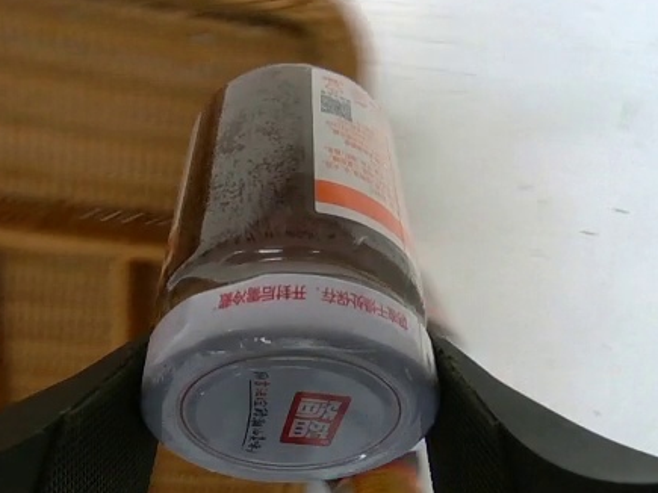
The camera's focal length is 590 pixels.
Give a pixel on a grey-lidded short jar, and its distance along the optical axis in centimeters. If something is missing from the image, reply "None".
x=289, y=285, 11.1 cm

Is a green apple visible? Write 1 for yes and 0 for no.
0

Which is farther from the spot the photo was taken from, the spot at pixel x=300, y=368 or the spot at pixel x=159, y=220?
spot at pixel x=159, y=220

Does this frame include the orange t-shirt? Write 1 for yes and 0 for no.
0

